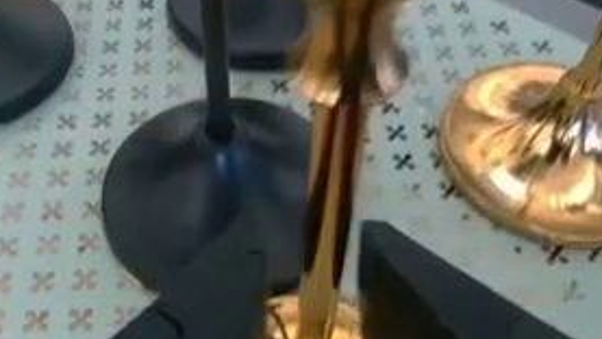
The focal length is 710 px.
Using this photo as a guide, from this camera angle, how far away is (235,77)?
23.0 cm

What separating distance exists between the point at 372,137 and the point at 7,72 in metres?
0.114

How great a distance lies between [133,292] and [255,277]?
0.346ft

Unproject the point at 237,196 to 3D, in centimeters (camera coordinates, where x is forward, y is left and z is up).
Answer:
(17.8, 1.6, -0.7)

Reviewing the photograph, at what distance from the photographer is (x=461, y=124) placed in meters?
0.209

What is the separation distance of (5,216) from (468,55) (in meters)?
0.155

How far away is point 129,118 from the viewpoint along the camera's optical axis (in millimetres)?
217

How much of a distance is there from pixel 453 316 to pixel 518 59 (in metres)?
0.179

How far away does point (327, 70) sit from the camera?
80 millimetres

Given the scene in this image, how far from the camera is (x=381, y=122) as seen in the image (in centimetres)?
22.2

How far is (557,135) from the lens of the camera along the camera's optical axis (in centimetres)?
19.7

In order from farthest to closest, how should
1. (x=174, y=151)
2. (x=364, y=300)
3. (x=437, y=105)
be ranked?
1. (x=437, y=105)
2. (x=174, y=151)
3. (x=364, y=300)

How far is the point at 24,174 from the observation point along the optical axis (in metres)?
0.202

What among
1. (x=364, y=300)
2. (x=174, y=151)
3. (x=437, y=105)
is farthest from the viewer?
(x=437, y=105)

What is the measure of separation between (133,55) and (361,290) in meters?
0.159

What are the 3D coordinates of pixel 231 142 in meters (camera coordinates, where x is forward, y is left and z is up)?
(0.177, 0.018, 0.007)

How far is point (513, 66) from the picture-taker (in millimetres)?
224

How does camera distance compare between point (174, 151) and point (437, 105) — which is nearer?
point (174, 151)

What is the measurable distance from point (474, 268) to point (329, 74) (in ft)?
0.405

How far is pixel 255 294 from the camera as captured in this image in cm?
8.0

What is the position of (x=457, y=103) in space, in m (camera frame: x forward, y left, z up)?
(0.215, -0.046, 0.020)

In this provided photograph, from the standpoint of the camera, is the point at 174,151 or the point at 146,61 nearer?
the point at 174,151
